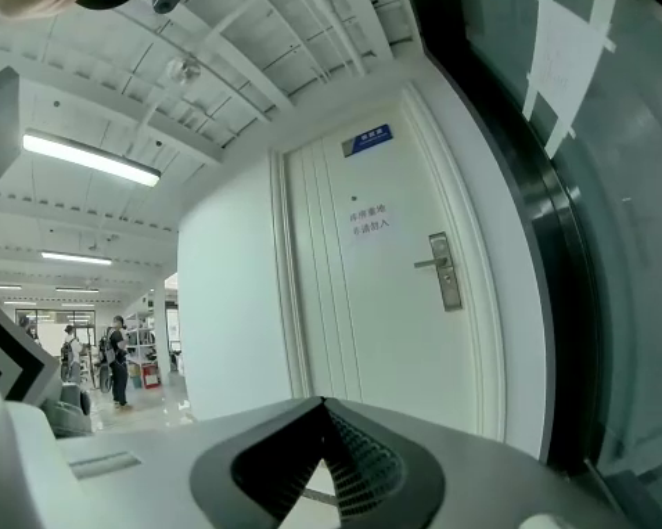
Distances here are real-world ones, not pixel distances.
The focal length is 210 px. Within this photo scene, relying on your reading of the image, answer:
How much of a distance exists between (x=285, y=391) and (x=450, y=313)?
996 mm

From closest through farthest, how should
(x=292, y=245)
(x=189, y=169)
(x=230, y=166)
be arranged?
(x=292, y=245)
(x=230, y=166)
(x=189, y=169)

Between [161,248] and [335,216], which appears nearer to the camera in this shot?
[335,216]

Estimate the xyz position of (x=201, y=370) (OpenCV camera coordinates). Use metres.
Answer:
(-1.185, 0.925, 1.567)

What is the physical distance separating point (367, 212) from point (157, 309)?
5.42m

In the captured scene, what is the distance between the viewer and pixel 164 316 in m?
4.18

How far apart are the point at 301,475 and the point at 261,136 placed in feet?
6.60

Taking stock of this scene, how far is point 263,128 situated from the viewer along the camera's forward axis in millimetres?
1613

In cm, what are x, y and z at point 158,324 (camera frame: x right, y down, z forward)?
(-414.0, 130.6, 404.6)

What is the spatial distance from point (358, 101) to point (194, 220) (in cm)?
180.7

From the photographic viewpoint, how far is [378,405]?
85.9 centimetres

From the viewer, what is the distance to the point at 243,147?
5.616 feet

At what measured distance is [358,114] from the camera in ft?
3.84

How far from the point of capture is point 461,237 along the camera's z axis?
799 mm

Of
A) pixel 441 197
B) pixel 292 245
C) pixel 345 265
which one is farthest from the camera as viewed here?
pixel 292 245

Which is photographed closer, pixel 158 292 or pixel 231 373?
pixel 231 373

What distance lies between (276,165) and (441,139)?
105.0cm

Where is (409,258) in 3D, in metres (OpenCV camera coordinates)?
(0.357, -0.034, 0.931)

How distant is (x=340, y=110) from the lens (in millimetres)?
1245

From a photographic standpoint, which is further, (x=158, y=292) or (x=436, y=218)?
(x=158, y=292)

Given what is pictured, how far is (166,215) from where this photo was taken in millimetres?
2726

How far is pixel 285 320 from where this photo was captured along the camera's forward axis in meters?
1.15

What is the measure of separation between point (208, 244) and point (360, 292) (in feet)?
4.74
